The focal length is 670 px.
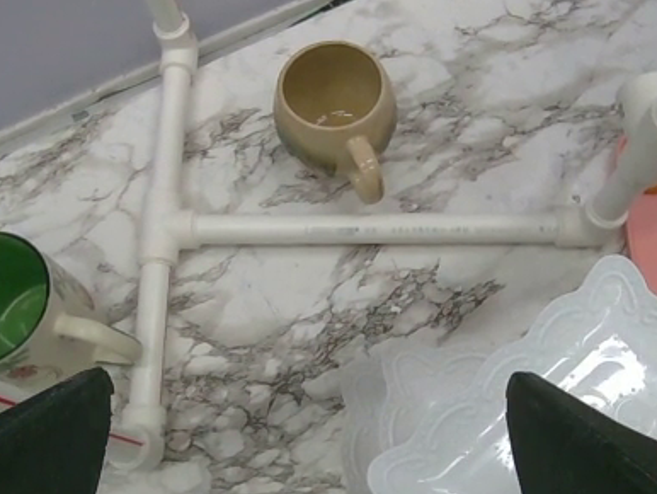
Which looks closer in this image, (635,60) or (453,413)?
(453,413)

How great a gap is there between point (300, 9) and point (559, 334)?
511mm

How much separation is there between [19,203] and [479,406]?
509 millimetres

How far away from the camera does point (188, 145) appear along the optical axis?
0.63 meters

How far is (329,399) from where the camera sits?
52.7 centimetres

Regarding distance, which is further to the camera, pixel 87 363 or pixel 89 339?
pixel 87 363

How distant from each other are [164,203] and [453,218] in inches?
9.60

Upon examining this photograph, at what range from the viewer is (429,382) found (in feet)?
1.69

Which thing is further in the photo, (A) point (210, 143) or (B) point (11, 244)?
(A) point (210, 143)

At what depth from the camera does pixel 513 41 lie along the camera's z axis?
0.65 meters

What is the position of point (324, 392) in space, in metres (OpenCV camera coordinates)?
(-0.003, 0.117, 0.530)

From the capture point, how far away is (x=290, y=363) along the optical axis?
0.54 m

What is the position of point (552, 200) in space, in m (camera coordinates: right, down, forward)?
(0.194, -0.040, 0.580)

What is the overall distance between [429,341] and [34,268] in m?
0.31

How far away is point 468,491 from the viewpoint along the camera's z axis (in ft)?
0.81

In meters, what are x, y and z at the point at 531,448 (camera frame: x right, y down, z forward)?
(0.040, 0.040, 0.128)

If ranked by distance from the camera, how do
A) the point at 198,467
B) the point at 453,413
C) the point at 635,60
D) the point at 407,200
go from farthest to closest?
the point at 635,60, the point at 407,200, the point at 198,467, the point at 453,413

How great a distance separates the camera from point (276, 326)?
1.821ft

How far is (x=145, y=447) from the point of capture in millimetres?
477

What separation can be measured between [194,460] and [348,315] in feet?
0.55

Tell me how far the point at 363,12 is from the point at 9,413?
24.57 inches

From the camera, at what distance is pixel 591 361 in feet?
0.89

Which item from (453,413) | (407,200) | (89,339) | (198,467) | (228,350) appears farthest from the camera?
(407,200)
